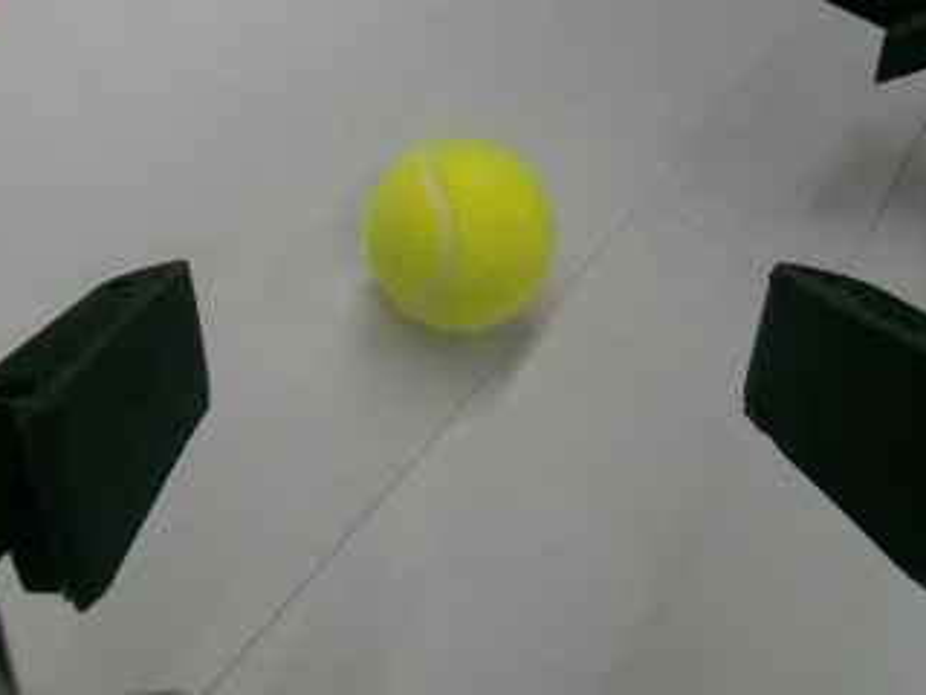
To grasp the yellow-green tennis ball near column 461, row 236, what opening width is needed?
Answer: 6.2 cm
